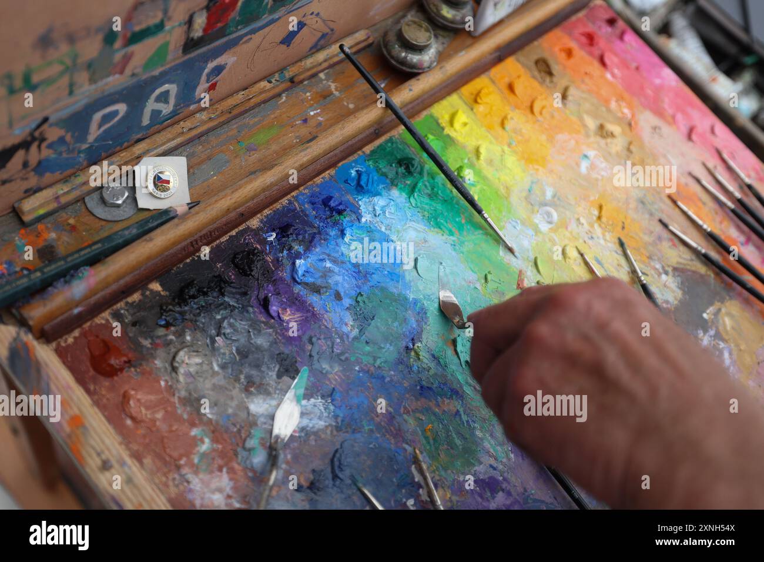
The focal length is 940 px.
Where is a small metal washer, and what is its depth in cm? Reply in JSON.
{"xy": [110, 211], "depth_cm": 57.4}
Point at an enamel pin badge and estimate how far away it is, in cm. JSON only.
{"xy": [163, 182], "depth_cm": 58.5}
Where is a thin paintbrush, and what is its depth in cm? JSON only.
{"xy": [426, 147], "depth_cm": 64.0}
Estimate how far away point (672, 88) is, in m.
0.795
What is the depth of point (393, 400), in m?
0.571
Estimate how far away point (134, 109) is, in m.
0.575
